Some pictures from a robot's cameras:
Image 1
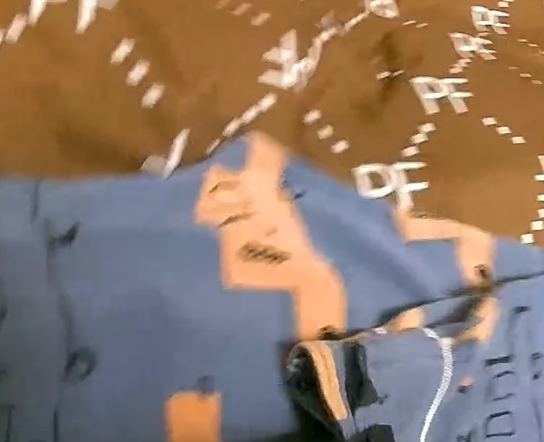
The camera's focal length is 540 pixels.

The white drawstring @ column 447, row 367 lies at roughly 17.2 cm from the camera.
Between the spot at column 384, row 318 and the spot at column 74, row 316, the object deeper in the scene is the spot at column 384, row 318.
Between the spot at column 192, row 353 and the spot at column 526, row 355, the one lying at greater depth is the spot at column 526, row 355.
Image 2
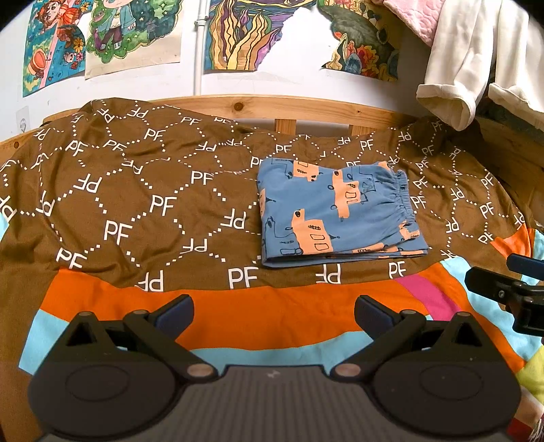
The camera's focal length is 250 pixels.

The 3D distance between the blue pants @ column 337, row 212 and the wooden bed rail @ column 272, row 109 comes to 33.0 cm.
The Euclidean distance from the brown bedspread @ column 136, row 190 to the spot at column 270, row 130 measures 35.5 cm.
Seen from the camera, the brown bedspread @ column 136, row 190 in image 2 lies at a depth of 27.5 cm.
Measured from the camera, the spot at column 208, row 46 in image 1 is 19.6 cm away.
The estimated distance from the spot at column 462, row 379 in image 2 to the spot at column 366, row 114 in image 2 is 62.9 cm.
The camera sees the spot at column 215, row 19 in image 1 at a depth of 20.4 cm.
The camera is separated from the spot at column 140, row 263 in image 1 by 14.6 cm.
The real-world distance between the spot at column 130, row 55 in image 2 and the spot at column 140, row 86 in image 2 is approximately 8.9 cm.
